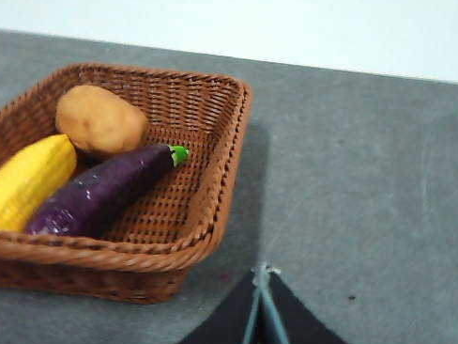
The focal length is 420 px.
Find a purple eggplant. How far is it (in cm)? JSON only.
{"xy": [103, 190], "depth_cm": 28.3}
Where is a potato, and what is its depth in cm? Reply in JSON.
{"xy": [101, 118], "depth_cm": 33.7}
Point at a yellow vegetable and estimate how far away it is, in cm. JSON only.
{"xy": [17, 183], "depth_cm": 27.2}
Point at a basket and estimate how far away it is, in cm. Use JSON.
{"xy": [212, 200], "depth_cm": 25.7}
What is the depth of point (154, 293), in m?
0.26
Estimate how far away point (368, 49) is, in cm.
69.6
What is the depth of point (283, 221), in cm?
35.8
